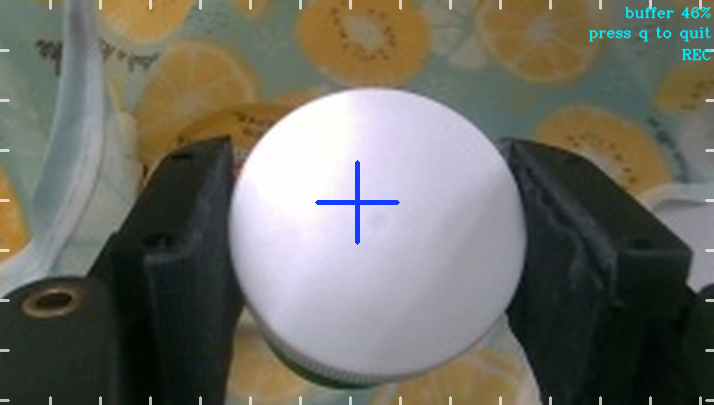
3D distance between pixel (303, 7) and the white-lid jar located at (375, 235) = 18.8cm
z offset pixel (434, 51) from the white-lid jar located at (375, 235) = 17.0cm
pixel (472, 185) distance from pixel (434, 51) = 17.3cm
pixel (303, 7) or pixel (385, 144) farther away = Pixel (303, 7)
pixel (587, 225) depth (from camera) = 7.8cm
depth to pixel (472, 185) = 8.8cm
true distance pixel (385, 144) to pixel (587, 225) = 2.7cm
